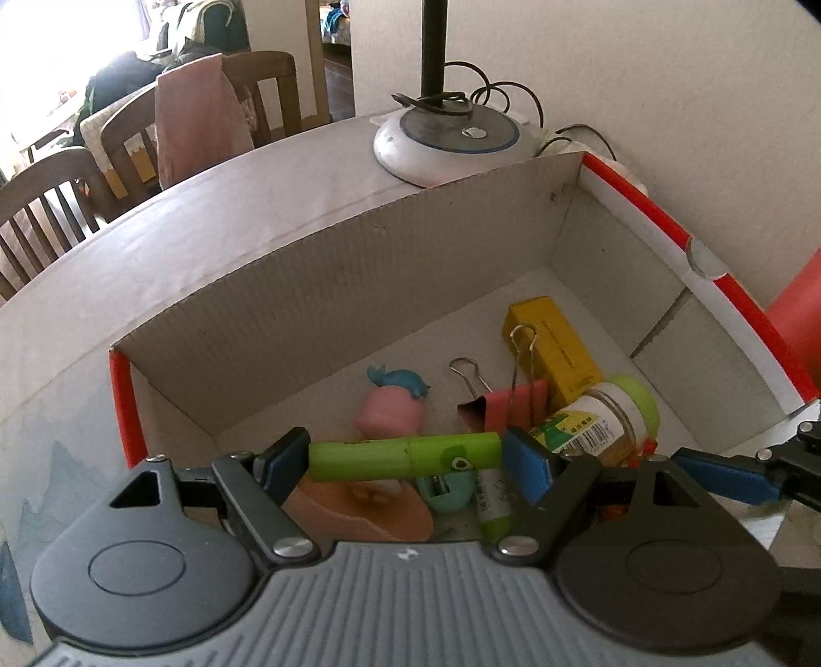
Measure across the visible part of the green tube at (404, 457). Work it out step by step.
Physical size ≈ 1.5 cm
Opposite edges: (403, 438), (406, 478)
Apparent size = √((406 − 403)² + (478 − 438)²) = 40 px
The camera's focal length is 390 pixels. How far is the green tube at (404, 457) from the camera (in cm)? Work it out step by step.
Depth = focal length × physical size ÷ apparent size = 390 × 1.5 ÷ 40 = 14.6 cm
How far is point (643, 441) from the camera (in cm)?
14.9
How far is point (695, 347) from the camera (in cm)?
17.9
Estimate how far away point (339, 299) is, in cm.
18.4
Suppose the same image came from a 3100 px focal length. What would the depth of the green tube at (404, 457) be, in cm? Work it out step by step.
Depth = focal length × physical size ÷ apparent size = 3100 × 1.5 ÷ 40 = 116.2 cm
